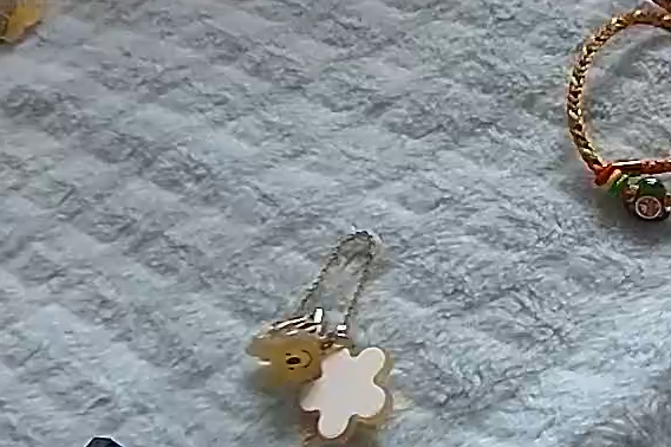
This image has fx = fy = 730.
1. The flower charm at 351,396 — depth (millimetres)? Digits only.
139
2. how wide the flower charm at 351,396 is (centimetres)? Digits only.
1.8
